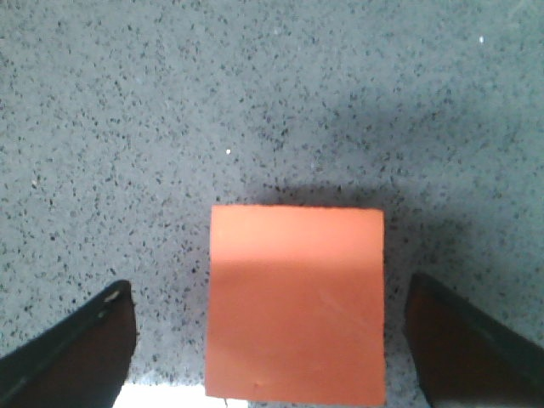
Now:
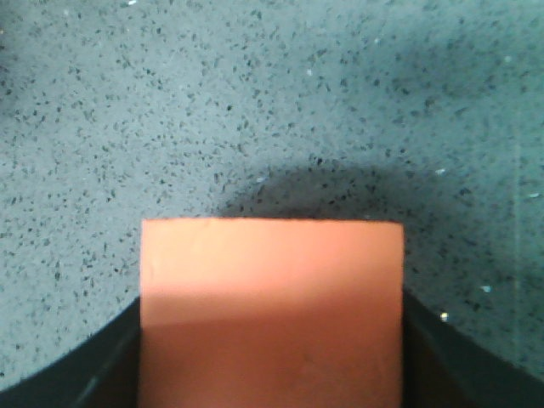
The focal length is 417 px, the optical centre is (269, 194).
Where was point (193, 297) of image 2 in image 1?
moved
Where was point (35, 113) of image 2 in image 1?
out of view
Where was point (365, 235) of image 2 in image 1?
moved
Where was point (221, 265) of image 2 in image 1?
moved
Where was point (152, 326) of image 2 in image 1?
moved
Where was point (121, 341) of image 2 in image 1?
on the gripper
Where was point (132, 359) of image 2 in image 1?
on the gripper
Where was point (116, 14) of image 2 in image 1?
out of view
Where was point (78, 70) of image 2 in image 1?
out of view
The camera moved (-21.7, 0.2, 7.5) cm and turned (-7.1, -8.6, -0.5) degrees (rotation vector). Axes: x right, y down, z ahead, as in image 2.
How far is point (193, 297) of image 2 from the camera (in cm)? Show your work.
In image 1: it moved, so can't triangulate
Depth by eye ~ 9.0 cm
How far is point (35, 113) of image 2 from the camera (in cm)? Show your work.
In image 1: out of view, so can't triangulate
Depth by eye ~ 18.4 cm
